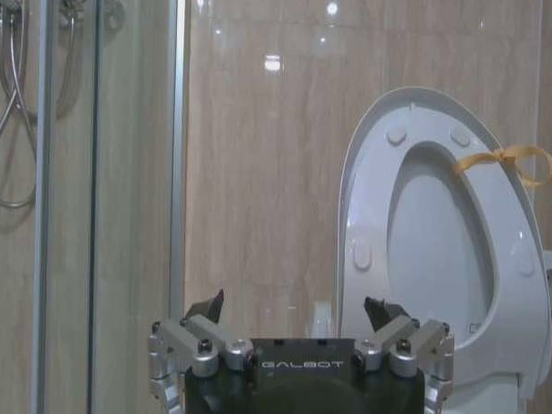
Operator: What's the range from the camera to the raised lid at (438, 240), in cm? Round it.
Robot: I'd estimate 60 cm.
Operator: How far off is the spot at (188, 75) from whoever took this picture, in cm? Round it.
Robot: The depth is 87 cm.
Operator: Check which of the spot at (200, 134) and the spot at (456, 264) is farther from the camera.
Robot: the spot at (200, 134)
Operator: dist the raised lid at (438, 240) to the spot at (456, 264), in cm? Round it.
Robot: Looks like 5 cm.
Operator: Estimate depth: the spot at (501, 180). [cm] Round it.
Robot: That's 57 cm.
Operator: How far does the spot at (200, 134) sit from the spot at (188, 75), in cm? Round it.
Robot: The distance is about 14 cm.
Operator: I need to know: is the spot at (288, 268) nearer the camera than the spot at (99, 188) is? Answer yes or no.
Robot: No.
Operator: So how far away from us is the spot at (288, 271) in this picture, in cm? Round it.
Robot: The depth is 83 cm.
